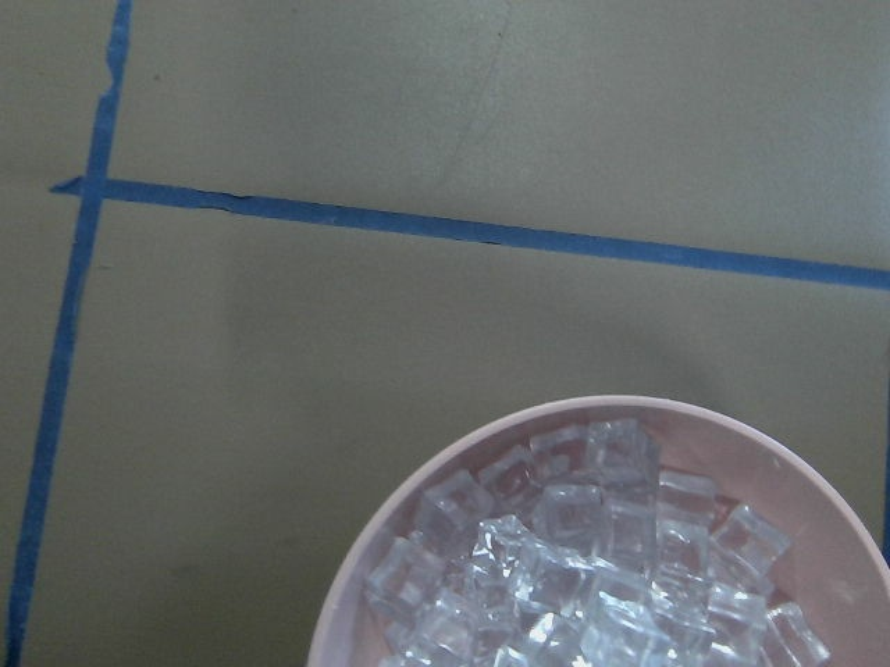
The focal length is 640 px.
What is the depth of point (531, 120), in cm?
32.4
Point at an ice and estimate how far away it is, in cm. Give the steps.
Pixel: (570, 514)
Edge pixels: (533, 519), (604, 519)
Size in pixels = 604 - 533 = 71 px
Physical size ≈ 2.8 cm
Depth = focal length · physical size / size in pixels = 640 · 2.8 / 71 = 25.2 cm
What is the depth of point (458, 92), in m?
0.323
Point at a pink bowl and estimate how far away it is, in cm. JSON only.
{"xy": [832, 570], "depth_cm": 23.4}
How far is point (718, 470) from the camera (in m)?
0.258
